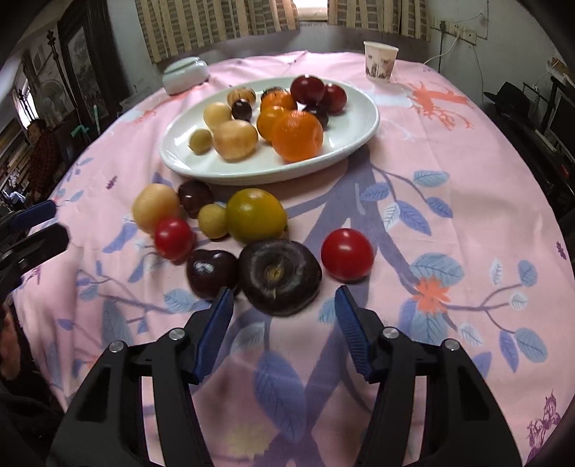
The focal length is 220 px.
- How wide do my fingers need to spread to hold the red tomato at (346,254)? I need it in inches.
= 1.2
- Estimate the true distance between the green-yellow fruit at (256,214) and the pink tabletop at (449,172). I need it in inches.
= 7.3
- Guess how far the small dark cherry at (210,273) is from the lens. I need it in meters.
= 0.122
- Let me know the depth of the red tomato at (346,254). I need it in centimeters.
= 11.8
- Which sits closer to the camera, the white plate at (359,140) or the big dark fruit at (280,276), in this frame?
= big dark fruit
